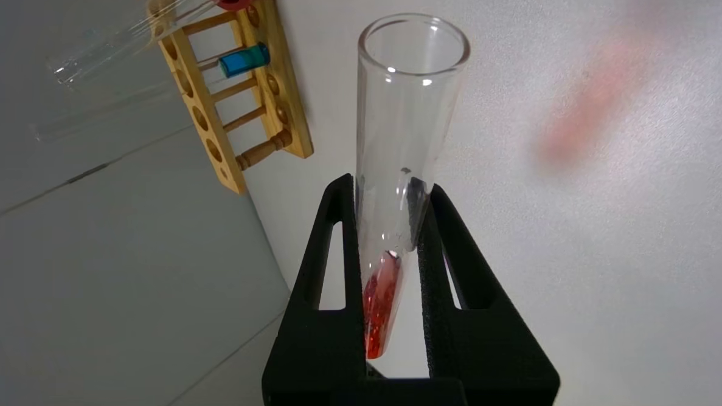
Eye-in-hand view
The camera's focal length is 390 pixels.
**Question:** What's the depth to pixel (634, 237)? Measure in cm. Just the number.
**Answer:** 19.6

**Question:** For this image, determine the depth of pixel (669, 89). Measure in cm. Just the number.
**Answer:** 15.4

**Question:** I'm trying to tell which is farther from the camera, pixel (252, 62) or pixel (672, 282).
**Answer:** pixel (252, 62)

